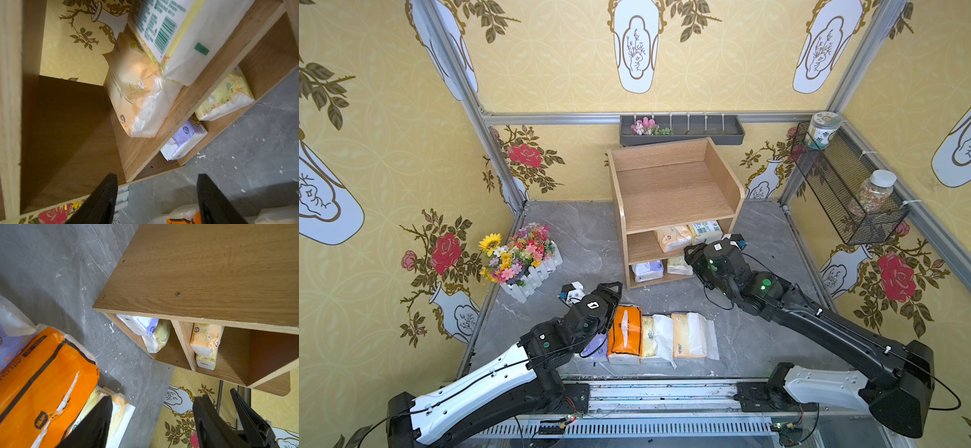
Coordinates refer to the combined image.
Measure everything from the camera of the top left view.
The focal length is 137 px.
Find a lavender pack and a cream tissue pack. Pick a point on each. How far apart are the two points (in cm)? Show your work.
Lavender pack: pixel (185, 140), depth ≈ 28.1 cm
Cream tissue pack: pixel (135, 90), depth ≈ 16.2 cm
Gap across the image ≈ 12.1 cm
Depth gap = 28.1 − 16.2 = 11.9 cm
Distance = √(gap across the image² + depth gap²) = √(12.1² + 11.9²) = 17.0 cm
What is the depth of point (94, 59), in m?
0.58
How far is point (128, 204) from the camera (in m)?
0.54
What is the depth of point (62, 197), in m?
0.19
